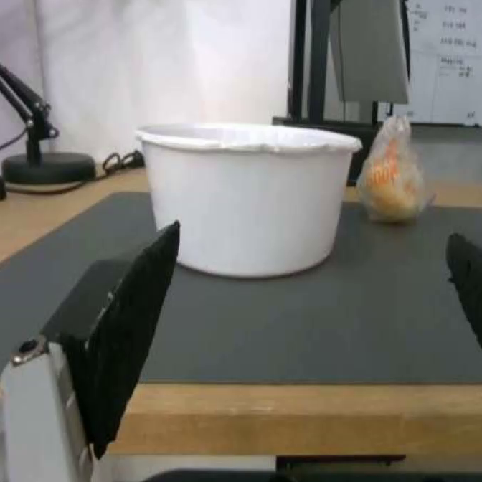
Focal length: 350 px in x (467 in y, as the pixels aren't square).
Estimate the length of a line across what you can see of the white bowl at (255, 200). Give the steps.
Actual size: about 17.5 cm
Edges: (151, 197), (341, 204)
Size in the image = sqrt((341 - 151)^2 + (204 - 197)^2) = 190 px
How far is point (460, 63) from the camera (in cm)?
280.0
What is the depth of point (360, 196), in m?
0.470
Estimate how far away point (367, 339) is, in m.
0.245
